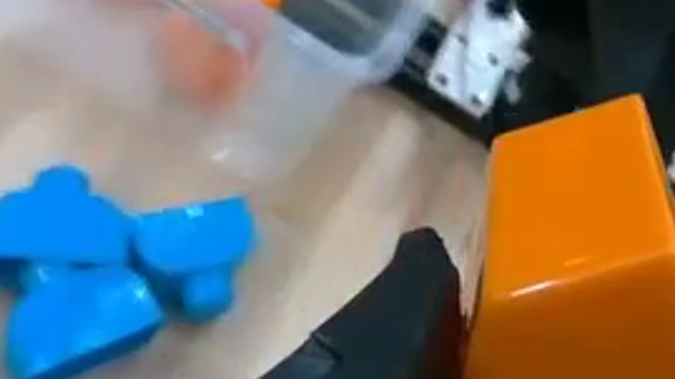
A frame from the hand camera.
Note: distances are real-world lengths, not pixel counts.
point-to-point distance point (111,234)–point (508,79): 13.1 inches
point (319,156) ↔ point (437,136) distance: 3.9 inches
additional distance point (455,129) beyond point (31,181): 5.5 inches
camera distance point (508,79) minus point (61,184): 7.5 inches
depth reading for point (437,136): 23.9 inches
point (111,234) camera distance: 17.4 inches
